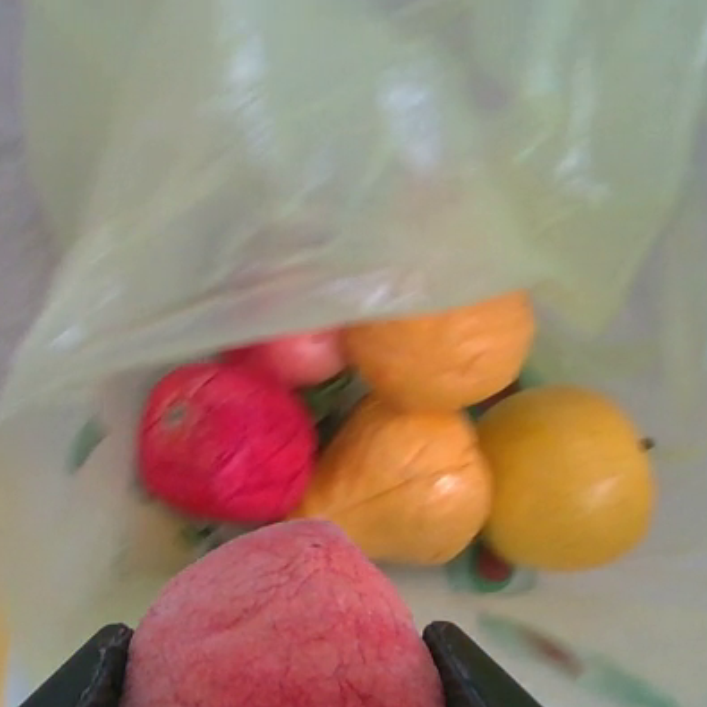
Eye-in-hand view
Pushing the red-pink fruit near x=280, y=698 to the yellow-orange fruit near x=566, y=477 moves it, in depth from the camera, farther
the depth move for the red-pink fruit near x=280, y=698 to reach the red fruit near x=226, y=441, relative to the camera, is farther
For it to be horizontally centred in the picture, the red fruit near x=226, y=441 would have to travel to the right.
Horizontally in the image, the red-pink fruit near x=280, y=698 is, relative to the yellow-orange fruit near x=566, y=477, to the left.
